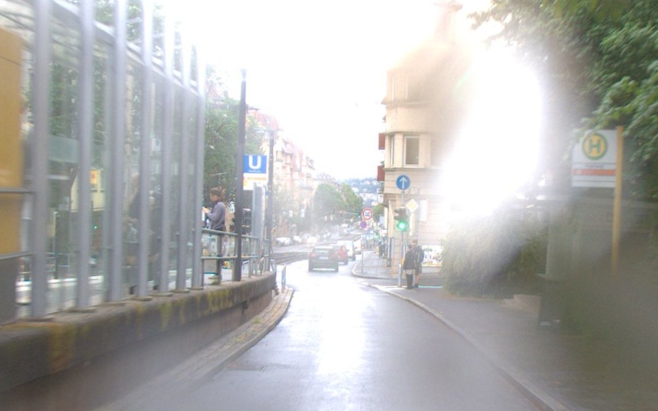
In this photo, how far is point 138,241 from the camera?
11409mm

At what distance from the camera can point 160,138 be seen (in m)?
12.5

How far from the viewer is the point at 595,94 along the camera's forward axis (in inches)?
659

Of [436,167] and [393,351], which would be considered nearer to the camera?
[393,351]

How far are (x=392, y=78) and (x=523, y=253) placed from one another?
73.4 feet

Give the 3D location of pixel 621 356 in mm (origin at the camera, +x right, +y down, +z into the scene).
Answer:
(4427, 2170, 14700)

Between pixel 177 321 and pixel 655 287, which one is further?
pixel 655 287

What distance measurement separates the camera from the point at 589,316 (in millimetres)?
17326

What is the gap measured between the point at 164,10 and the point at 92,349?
5.38 meters

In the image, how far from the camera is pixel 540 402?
10.2 meters

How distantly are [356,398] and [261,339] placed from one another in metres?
7.35

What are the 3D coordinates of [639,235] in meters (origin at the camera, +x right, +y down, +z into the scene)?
(6.66, 0.62, 20.92)

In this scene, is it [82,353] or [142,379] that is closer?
[82,353]

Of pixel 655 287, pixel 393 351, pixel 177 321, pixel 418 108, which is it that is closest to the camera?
pixel 177 321

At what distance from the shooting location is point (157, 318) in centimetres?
1105

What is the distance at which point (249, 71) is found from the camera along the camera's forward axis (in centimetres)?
1991

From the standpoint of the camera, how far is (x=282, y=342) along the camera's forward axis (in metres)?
17.0

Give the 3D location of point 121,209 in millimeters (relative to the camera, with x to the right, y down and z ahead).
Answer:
(-2119, 45, 10287)

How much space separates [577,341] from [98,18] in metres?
10.2

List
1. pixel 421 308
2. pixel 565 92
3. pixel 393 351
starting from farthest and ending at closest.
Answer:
1. pixel 421 308
2. pixel 565 92
3. pixel 393 351

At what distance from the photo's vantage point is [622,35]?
620 inches

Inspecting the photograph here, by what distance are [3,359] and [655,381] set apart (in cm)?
769

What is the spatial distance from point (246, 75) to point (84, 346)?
39.7 ft
